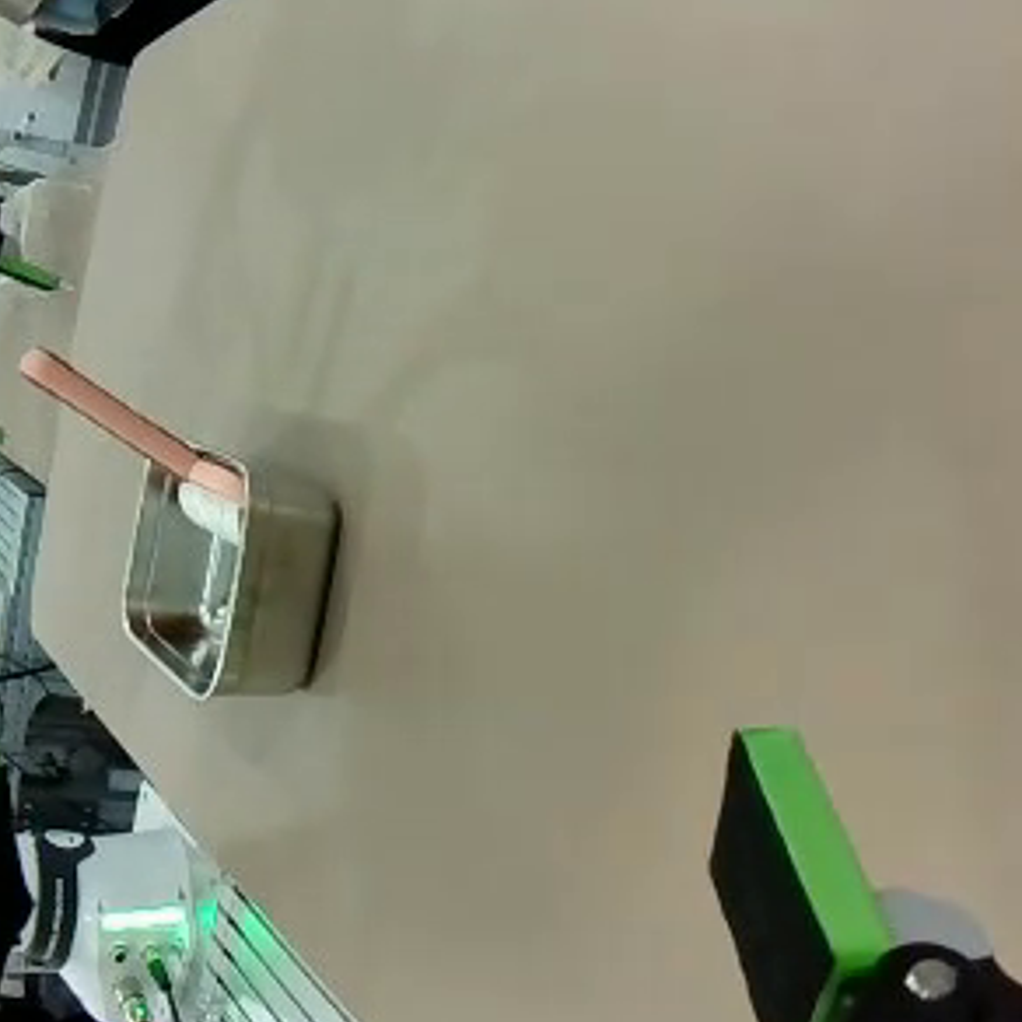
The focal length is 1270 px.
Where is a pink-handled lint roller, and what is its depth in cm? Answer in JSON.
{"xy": [40, 365], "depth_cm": 64.3}
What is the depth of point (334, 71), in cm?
75.6
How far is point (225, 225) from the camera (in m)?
0.891
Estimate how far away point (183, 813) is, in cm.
77.9
